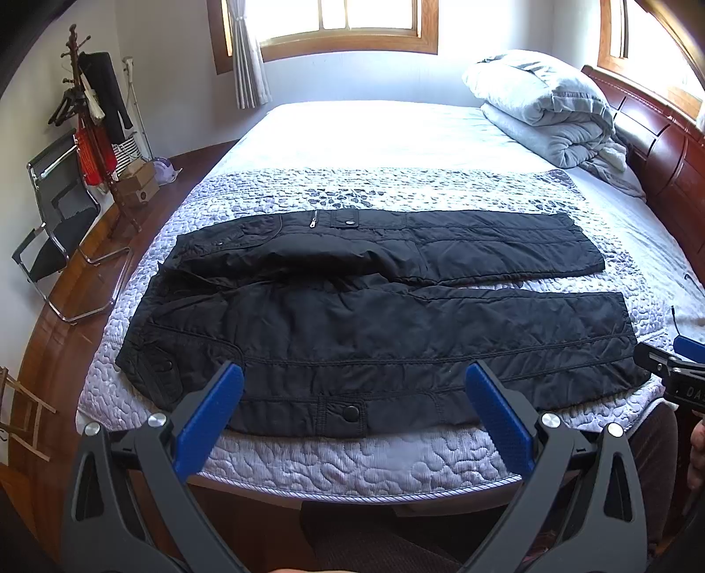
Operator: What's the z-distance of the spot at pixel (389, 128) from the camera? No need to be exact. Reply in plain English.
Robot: Seen from the camera, the spot at pixel (389, 128) lies at a depth of 87 cm.
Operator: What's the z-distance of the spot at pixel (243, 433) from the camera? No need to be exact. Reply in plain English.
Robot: Seen from the camera, the spot at pixel (243, 433) lies at a depth of 25 cm.
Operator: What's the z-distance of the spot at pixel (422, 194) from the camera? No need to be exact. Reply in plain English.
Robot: Seen from the camera, the spot at pixel (422, 194) lies at a depth of 55 cm.
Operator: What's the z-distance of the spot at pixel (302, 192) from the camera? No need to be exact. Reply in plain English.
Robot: Seen from the camera, the spot at pixel (302, 192) lies at a depth of 56 cm.
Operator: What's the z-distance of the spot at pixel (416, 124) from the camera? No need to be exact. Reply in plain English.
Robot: Seen from the camera, the spot at pixel (416, 124) lies at a depth of 92 cm.
